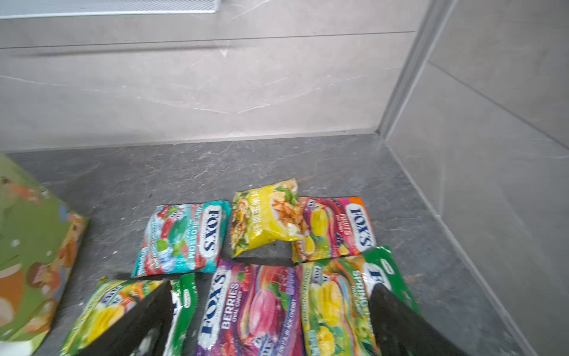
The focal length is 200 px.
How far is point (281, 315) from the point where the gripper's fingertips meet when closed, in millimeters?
211

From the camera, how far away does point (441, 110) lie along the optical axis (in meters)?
0.435

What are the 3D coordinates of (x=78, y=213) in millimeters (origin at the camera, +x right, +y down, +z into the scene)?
(-407, 70, 417)

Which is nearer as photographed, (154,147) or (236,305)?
(236,305)

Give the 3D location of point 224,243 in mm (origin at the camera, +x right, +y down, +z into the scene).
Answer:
(-89, 115, 372)

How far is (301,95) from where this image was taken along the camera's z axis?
0.526 m

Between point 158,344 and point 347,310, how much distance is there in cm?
26.0

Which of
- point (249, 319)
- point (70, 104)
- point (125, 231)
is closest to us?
point (249, 319)

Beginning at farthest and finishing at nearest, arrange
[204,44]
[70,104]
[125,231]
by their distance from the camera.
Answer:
[70,104] > [204,44] > [125,231]

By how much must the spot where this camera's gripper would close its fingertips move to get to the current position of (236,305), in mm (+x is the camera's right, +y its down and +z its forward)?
(-49, 114, 180)

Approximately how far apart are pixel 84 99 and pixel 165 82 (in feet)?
0.694

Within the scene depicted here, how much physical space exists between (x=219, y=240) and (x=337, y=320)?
0.212 metres

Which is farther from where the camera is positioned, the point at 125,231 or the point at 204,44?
the point at 204,44

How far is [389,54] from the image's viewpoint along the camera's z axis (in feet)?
1.558

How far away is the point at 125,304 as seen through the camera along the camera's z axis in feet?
0.900

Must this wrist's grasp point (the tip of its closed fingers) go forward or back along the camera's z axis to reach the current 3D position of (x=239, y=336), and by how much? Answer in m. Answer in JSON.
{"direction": "forward", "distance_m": 0.159}

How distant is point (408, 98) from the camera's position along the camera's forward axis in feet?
1.709

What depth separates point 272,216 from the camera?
0.350 m

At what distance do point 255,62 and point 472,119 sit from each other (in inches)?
17.86

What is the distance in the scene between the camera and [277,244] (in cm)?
36.9

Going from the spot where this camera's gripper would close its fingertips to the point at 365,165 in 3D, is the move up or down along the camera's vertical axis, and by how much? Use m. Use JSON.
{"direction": "up", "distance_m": 0.079}

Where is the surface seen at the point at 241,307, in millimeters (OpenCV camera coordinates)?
(-43, 166, 273)

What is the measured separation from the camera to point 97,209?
0.423 metres

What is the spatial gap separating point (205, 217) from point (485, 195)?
0.513m

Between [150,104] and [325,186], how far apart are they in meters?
0.481

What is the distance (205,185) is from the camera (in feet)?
1.515

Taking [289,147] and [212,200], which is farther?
[289,147]
